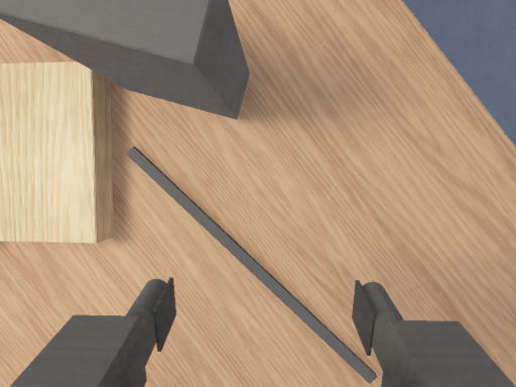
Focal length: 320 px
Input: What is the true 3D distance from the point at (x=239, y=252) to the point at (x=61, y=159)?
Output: Approximately 15.0 centimeters
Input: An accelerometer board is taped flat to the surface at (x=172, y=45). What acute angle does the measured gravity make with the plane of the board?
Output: Approximately 90 degrees
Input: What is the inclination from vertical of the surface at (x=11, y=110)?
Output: Approximately 90 degrees
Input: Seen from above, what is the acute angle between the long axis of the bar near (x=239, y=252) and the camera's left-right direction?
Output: Approximately 43 degrees
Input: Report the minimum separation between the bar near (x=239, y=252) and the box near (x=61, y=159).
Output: Approximately 1.4 centimeters
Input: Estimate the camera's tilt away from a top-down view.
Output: Approximately 5 degrees
